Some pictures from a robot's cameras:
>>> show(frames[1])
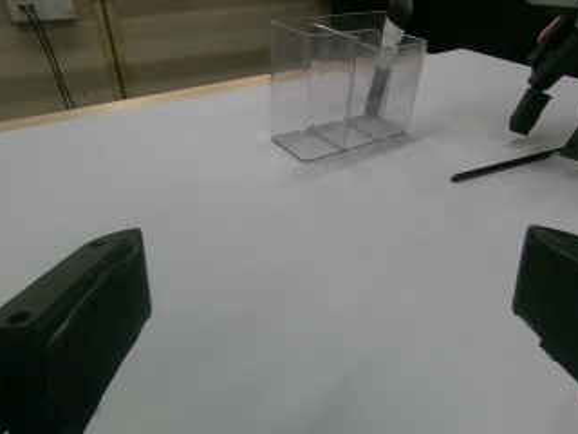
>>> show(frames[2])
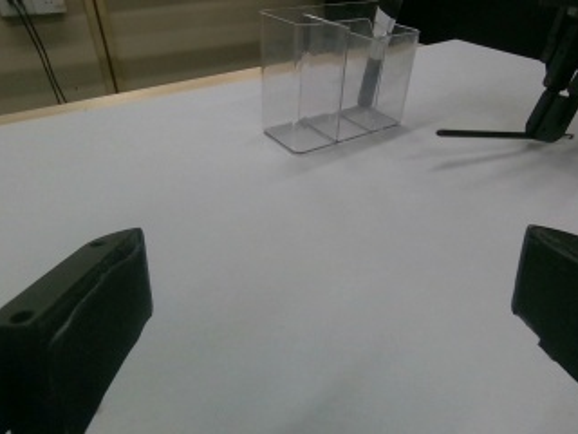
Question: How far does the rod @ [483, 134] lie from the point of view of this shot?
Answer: about 34.3 cm

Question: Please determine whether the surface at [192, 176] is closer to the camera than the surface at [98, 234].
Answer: no

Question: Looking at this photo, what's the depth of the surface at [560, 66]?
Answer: about 32.4 cm

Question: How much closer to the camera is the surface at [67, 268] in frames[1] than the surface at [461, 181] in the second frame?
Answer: 23.0 cm

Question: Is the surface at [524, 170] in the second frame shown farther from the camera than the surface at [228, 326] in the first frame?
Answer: yes

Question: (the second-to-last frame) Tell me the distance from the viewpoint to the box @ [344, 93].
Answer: about 31.0 cm

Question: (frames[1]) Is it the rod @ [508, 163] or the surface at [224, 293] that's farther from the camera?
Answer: the rod @ [508, 163]

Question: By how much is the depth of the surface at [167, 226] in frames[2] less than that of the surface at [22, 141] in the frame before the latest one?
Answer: 9.7 cm

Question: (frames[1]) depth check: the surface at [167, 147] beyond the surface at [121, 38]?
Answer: no

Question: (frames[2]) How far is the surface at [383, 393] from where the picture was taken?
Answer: about 16.3 cm

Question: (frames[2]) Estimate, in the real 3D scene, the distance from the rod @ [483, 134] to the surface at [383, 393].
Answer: about 26.7 cm

